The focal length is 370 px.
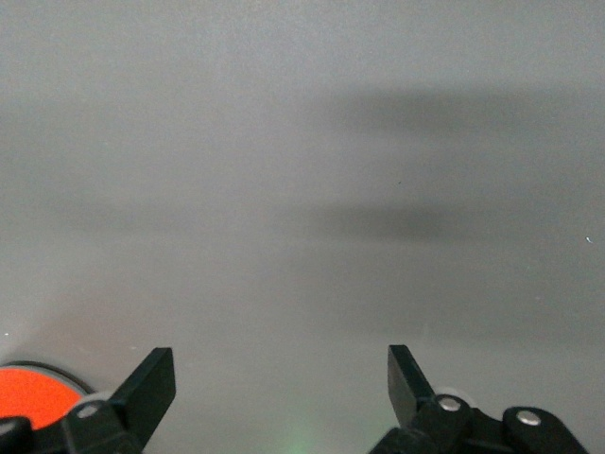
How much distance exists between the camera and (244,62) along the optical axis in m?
0.307

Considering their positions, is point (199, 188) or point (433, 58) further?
point (199, 188)

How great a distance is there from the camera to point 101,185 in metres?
0.380

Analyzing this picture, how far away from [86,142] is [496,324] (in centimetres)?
47.7

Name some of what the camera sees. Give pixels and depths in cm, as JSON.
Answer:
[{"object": "cylinder", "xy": [33, 392], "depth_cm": 50.8}]

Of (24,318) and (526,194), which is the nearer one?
(526,194)

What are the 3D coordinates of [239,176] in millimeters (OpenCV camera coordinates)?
(-64, -53, 359)

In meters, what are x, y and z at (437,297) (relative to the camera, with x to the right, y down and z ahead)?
(0.145, 0.073, 0.403)

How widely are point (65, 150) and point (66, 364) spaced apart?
0.343m

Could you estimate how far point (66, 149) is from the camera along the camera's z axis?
0.365 meters

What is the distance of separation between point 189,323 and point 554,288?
42.1 cm

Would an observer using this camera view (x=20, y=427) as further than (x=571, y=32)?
No

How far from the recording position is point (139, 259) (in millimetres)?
423

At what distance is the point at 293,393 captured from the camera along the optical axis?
509 mm

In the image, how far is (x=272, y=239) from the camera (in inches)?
15.33

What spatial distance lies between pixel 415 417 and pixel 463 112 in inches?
10.85

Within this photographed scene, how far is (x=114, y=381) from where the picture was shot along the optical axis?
0.542 meters

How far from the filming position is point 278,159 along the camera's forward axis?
346 mm
